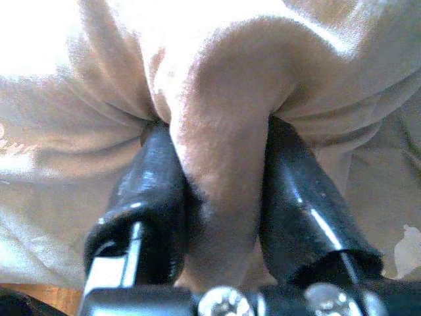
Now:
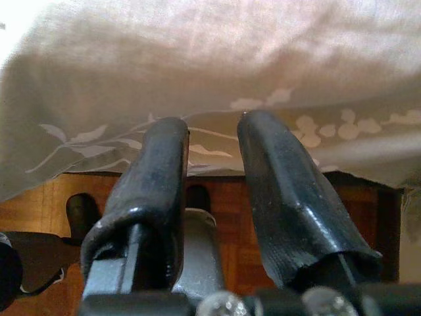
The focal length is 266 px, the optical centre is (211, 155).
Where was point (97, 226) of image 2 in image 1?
on the gripper
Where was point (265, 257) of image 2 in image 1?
on the gripper
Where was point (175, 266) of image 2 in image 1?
on the gripper
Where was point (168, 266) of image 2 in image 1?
on the gripper
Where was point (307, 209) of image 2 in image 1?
on the gripper
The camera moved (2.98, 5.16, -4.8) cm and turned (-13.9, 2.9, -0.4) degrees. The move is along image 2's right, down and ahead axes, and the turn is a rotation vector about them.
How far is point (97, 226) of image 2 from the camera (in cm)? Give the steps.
Same point in image 1: it moves with the camera, so can't triangulate
Depth: about 6.3 cm
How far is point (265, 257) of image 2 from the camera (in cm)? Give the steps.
Same point in image 1: it moves with the camera, so can't triangulate
Depth: about 7.2 cm
